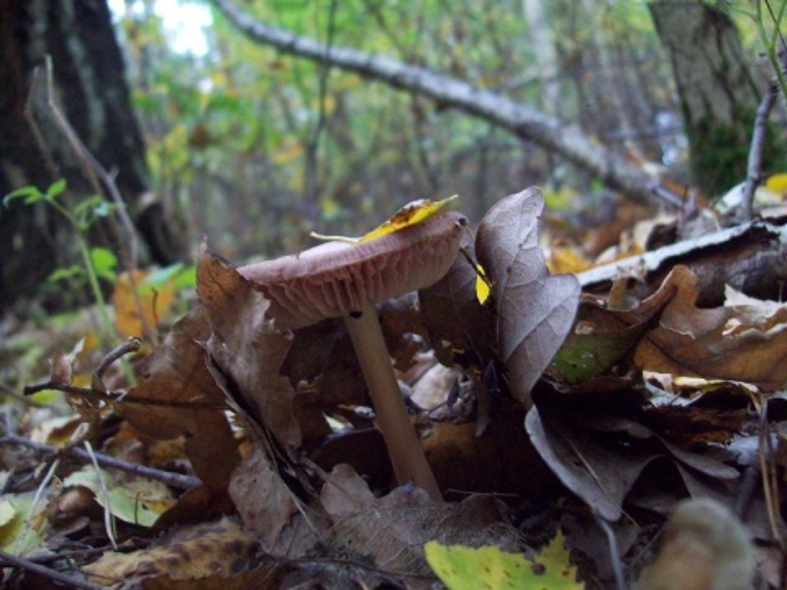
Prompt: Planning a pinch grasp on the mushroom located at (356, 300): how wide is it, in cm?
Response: About 6.3 centimetres across.

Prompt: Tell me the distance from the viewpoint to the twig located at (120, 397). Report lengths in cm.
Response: Looks like 27.4 centimetres.

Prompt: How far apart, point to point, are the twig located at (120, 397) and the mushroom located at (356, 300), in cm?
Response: Best guess: 6.8 centimetres.

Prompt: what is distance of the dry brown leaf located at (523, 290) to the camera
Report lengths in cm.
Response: About 24.9 centimetres.

